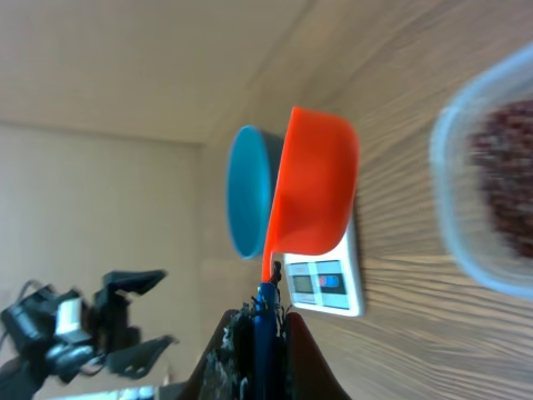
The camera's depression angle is 22 deg.
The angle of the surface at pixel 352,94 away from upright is 90 deg.
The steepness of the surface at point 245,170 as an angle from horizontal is 76 deg.
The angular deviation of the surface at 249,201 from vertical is 16 deg.
